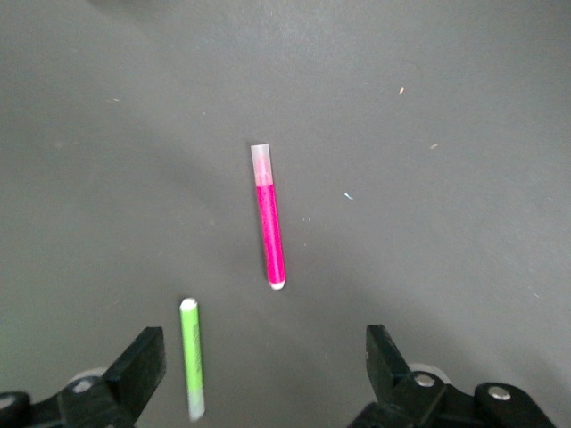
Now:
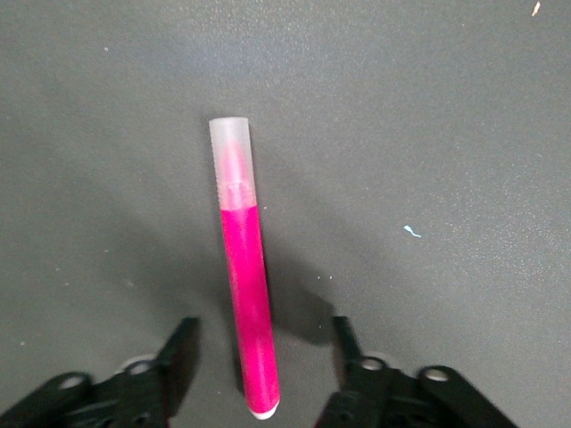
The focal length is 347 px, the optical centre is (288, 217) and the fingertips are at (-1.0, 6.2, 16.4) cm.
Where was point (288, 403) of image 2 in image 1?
[289, 285]
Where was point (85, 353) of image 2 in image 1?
[191, 260]
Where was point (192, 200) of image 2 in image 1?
[242, 181]
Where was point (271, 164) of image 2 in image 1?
[279, 164]
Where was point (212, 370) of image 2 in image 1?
[251, 267]
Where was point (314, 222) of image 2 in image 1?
[301, 192]
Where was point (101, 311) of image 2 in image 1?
[198, 237]
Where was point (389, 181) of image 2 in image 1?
[337, 172]
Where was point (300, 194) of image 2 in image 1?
[293, 178]
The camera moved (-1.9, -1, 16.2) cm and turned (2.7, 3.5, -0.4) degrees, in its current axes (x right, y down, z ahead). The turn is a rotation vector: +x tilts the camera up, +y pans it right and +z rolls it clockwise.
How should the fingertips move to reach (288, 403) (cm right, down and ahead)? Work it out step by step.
Same point in image 1: (289, 285)
Lens distortion: small
Without the rotation = (289, 285) rotated by (-2.7, -3.5, 0.4) degrees = (267, 302)
Disparity in y = 302 - 403 = -101 px
Pixels from centre = 302 - 217 = 85 px
Depth = (focal length · move down - pixels from centre · move ahead) / disparity = (347 · (-1) - 85 · 16.2) / (-101) = (-347 - 1377) / (-101) = -1724 / (-101) = 17.1 cm
Right of the camera = (x - centre x) · depth / focal length = (288 - 288) · 17.1 / 347 = 0.0 cm
Down from the camera = (y - centre y) · depth / focal length = (403 - 217) · 17.1 / 347 = 9.2 cm
From the fingertips = (right, down, depth) - fingertips = (0.0, 9.2, 17.1) - (-1.0, 6.2, 16.4) = (1.0, 3.0, 0.7) cm
Between the fingers? no
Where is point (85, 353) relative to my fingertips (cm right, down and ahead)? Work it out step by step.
Same point in image 1: (191, 260)
Lens distortion: small
Without the rotation = (191, 260) rotated by (-2.7, -3.5, 0.4) degrees = (167, 277)
Disparity in x = 167 - 85 = 82 px
Pixels from centre = 167 - 288 = -121 px
Depth = (focal length · move right - pixels from centre · move ahead) / disparity = (347 · (-1.9) - (-121) · 16.2) / 82 = (-659.3 - (-1960.2)) / 82 = 1300.9 / 82 = 15.9 cm
Right of the camera = (x - centre x) · depth / focal length = (85 - 288) · 15.9 / 347 = -9.3 cm
Down from the camera = (y - centre y) · depth / focal length = (353 - 217) · 15.9 / 347 = 6.2 cm
From the fingertips = (right, down, depth) - fingertips = (-9.3, 6.2, 15.9) - (-1.0, 6.2, 16.4) = (-8.3, 0.0, -0.5) cm
Between the fingers? no
